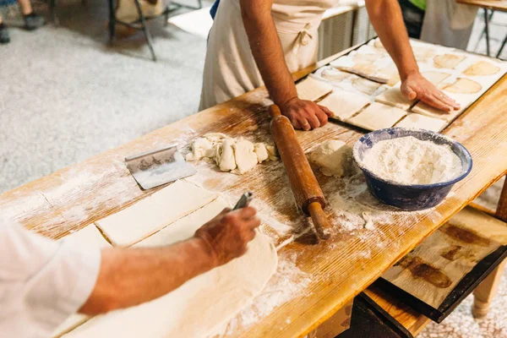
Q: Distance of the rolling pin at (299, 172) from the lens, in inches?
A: 53 in
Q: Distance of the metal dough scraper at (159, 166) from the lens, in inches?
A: 58 in
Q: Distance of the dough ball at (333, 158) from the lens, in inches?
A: 56 in
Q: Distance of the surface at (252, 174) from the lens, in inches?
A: 57 in
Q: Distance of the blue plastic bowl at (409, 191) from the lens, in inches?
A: 50 in
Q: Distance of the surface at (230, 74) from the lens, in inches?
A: 75 in
